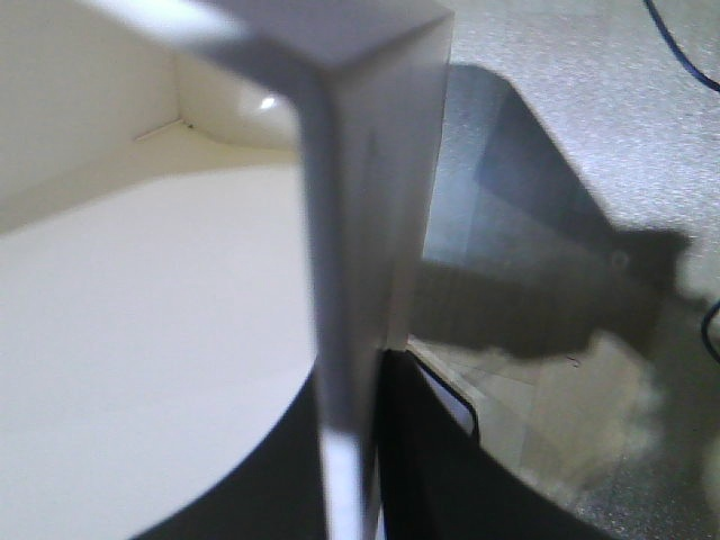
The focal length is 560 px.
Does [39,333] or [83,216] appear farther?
[83,216]

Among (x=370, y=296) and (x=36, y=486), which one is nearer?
(x=370, y=296)

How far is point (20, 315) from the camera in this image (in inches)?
10.47

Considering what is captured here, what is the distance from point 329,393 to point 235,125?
0.487 m

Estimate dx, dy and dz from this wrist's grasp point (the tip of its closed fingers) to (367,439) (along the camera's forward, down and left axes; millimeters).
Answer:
(-10, 7, 0)

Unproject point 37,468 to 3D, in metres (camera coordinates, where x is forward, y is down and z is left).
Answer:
(0.214, 0.082, 0.125)

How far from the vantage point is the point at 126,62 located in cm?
46.1

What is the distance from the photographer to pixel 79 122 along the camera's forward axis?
418 mm

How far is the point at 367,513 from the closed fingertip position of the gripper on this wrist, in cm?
2.6

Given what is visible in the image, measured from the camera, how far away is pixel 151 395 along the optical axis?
0.806ft

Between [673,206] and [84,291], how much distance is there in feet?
2.025

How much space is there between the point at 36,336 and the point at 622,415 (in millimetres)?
665

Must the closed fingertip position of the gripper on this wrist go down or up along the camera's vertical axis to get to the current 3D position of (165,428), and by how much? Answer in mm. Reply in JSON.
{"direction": "down", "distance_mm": 44}

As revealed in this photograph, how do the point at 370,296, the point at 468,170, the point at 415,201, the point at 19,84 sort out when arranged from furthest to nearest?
the point at 468,170 → the point at 19,84 → the point at 415,201 → the point at 370,296

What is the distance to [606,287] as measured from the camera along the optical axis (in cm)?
68.7

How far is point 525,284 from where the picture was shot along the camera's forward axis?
2.350 ft

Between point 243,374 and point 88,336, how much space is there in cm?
7.5

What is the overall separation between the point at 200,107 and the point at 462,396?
19.57 inches

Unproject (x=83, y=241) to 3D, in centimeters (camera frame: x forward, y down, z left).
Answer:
(33.9, -0.7, 17.1)

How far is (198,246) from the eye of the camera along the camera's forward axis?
0.347 metres

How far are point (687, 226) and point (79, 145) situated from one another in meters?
0.627

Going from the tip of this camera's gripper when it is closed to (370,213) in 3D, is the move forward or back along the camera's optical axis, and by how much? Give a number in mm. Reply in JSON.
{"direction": "back", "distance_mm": 27}

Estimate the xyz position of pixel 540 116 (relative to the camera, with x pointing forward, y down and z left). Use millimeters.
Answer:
(675, -165, -210)

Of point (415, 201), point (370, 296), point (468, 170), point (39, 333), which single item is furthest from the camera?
point (468, 170)

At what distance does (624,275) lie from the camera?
678 millimetres

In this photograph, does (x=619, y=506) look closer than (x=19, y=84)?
No

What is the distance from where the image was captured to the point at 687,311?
26.08 inches
